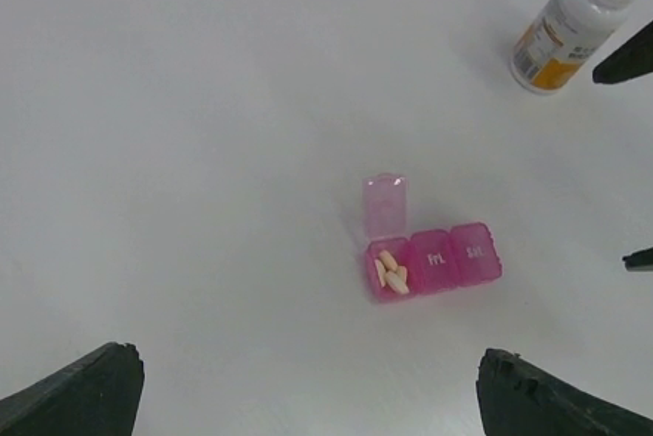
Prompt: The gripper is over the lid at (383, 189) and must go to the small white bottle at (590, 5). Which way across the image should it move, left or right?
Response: right

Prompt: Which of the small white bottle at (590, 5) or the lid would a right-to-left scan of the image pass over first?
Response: the small white bottle

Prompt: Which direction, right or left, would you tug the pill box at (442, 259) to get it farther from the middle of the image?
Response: right

